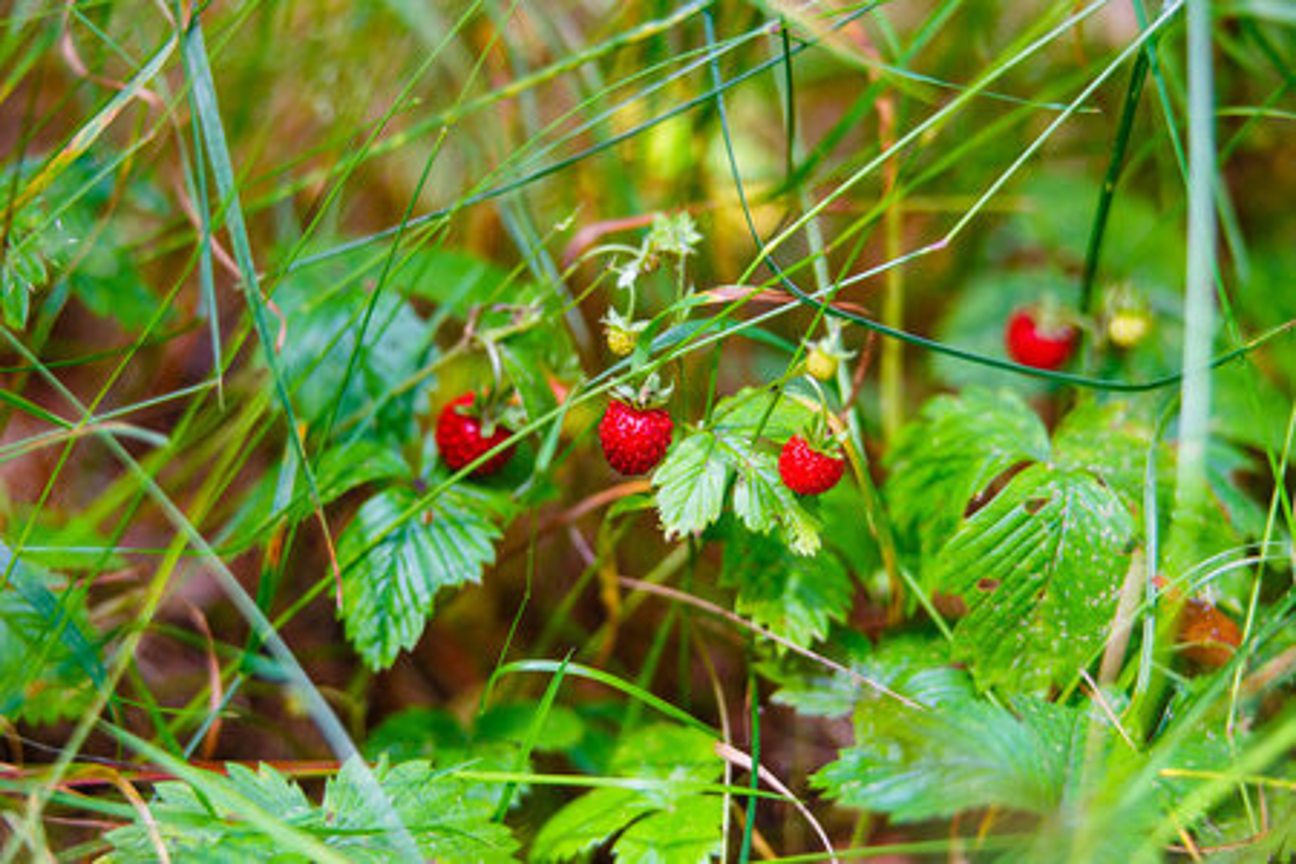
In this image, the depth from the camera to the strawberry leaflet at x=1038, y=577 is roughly 230 mm.
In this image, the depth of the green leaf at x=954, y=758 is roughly 204 mm.
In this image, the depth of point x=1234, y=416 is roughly 270 mm.
